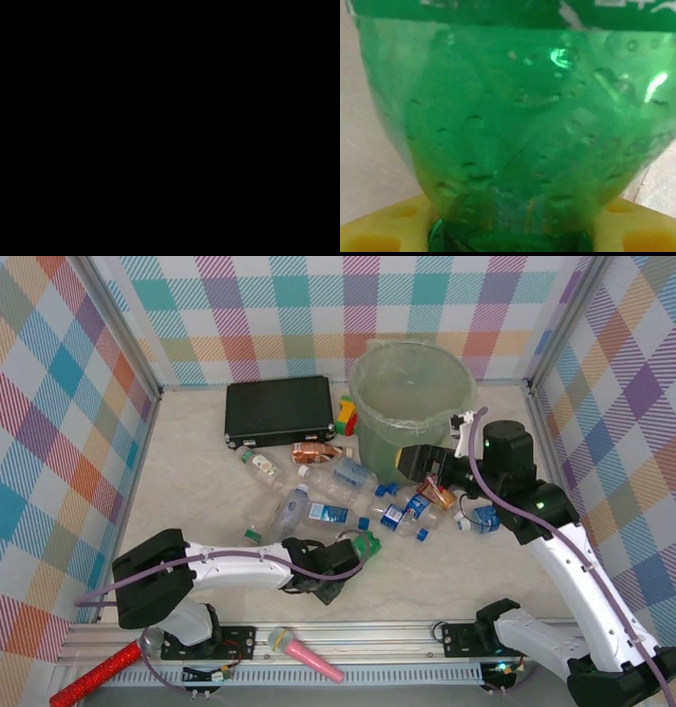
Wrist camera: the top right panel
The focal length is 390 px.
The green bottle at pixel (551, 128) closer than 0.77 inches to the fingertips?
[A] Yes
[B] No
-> B
